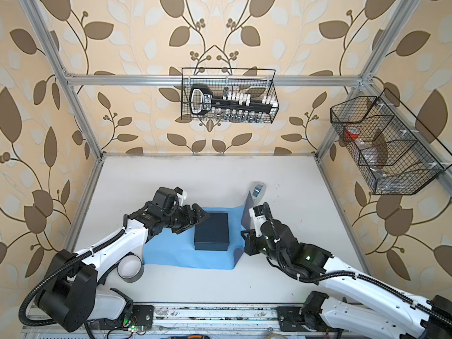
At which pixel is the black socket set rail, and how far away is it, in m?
(242, 105), 0.830 m
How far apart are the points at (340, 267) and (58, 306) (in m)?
0.587
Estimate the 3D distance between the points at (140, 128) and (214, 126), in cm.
36.8
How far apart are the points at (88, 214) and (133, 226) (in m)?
0.540
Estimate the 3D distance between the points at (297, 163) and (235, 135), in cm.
35.0
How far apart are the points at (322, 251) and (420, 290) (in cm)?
45.0
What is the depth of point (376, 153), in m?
0.804
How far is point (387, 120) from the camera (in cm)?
78.2
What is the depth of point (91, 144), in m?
1.198
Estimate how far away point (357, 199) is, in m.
0.996
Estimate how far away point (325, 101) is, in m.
1.018
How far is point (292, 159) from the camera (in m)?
1.219
